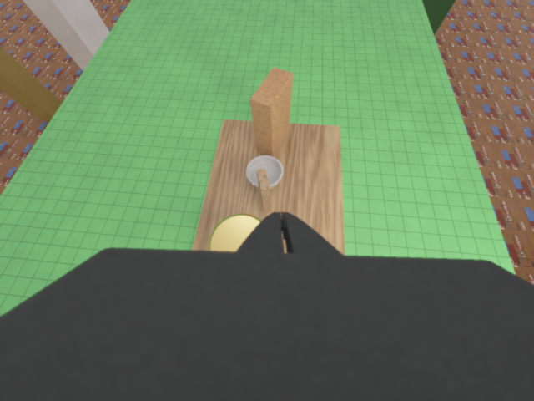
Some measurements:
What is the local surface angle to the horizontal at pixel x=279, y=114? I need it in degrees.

90°

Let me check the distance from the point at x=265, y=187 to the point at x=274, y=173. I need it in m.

0.112 meters

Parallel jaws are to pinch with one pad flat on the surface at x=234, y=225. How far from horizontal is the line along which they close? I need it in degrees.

90°

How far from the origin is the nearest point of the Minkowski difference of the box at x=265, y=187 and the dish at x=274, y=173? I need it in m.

0.006 meters

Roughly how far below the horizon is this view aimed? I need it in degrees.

66°

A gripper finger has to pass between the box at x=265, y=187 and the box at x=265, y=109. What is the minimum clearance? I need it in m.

0.081 meters

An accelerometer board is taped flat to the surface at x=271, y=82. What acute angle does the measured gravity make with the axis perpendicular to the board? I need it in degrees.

0°

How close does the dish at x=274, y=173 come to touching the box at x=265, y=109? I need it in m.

0.011 meters

